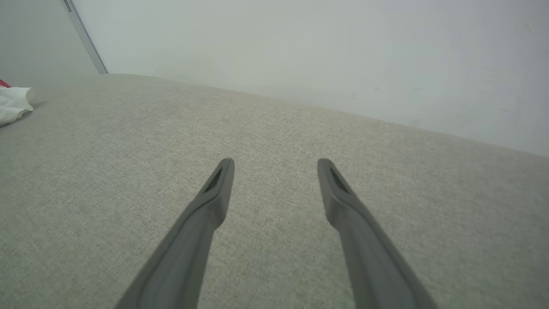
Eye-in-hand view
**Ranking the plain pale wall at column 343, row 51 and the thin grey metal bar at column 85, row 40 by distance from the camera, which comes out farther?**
thin grey metal bar

